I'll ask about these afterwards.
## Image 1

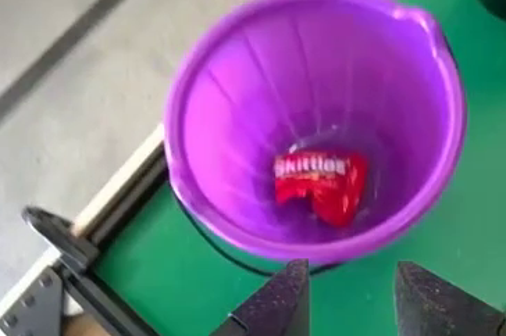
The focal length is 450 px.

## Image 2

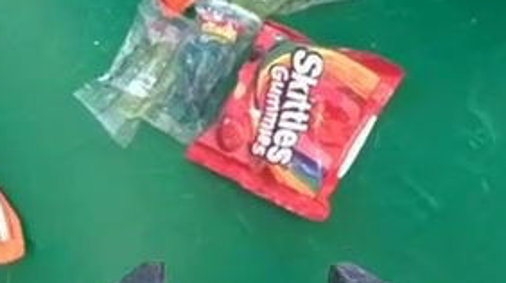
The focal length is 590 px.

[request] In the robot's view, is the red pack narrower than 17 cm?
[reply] Yep.
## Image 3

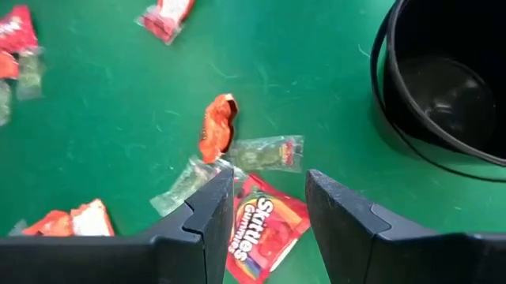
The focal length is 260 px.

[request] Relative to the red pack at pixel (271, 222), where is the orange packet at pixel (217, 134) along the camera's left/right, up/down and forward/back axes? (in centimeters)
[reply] Left 5.5 cm, then up 8.4 cm, then forward 1.9 cm.
